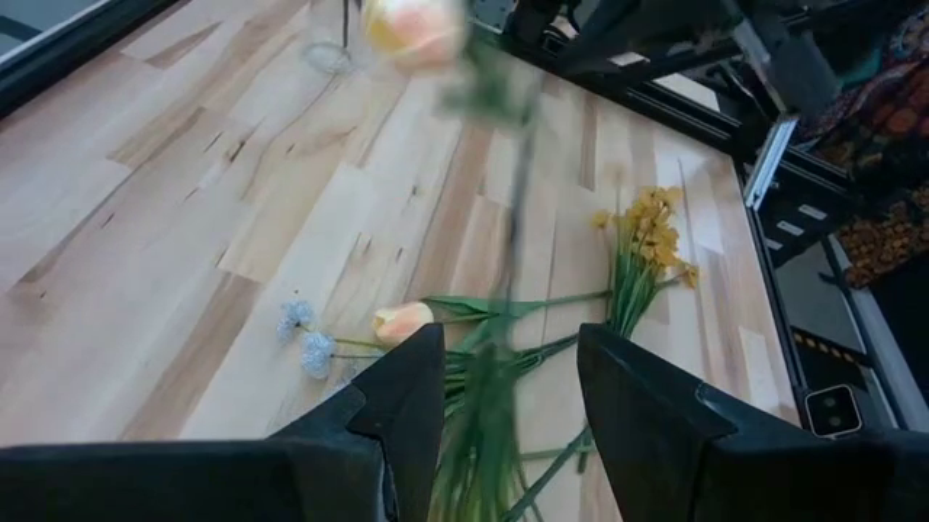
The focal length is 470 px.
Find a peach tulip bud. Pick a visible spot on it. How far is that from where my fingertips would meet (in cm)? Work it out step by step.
Where the fingertips would meet: pixel (512, 347), depth: about 11.0 cm
Peach tulip bud: pixel (401, 319), depth: about 33.7 cm
Ahead = object depth - fingertip depth = 33.7 - 11.0 = 22.7 cm
Right of the fingertips: about -5.9 cm
Down from the fingertips: about 2.0 cm
Distance = sqrt(ahead^2 + right^2 + down^2) = sqrt(22.7^2 + (-5.9)^2 + 2.0^2) = 23.5 cm
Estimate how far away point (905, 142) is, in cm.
70.7
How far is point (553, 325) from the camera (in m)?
0.418
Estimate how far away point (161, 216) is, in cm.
35.0
